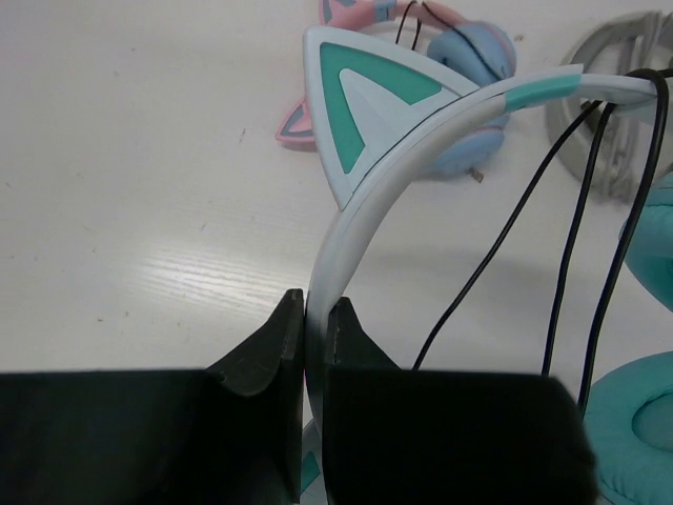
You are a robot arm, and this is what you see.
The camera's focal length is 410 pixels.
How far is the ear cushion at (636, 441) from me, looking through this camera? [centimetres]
14.7
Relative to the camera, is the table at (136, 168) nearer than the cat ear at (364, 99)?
nope
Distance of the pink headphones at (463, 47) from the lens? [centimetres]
36.7
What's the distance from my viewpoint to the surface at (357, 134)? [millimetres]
116
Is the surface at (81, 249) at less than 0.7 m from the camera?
yep
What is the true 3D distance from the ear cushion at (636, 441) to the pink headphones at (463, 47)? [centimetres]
33.5
